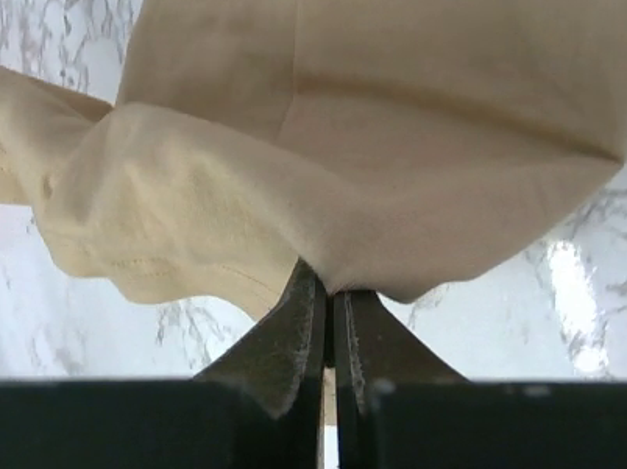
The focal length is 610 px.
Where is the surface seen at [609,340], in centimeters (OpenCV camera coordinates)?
(10.1, 3.6, 20.7)

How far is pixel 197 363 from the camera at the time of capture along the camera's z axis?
36.2cm

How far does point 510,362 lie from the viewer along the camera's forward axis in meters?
0.234

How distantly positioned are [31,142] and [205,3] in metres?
0.100

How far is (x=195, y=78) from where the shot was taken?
10.43 inches

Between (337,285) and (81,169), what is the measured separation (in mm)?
119

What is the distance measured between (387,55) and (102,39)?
0.185 m

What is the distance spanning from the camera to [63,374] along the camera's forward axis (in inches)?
18.66

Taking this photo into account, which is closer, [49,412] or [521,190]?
[49,412]

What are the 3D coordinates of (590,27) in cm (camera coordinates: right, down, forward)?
(8.5, -6.4, 17.8)

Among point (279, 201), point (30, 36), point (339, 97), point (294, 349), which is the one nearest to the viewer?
point (294, 349)

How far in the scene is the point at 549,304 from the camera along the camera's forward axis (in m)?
0.217

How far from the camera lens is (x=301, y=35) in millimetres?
237

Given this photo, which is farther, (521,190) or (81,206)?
(81,206)

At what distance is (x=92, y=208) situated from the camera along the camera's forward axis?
20.4cm

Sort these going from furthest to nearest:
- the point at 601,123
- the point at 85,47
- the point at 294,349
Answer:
the point at 85,47
the point at 601,123
the point at 294,349

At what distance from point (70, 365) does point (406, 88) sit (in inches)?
13.92

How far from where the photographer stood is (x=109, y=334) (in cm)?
41.3

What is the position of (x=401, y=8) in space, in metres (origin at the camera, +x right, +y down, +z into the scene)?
(0.031, -0.081, 0.211)

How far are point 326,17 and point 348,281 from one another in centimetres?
13.9

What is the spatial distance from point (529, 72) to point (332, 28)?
7.7 cm

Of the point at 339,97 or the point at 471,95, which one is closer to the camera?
the point at 471,95

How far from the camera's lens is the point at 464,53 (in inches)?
8.01
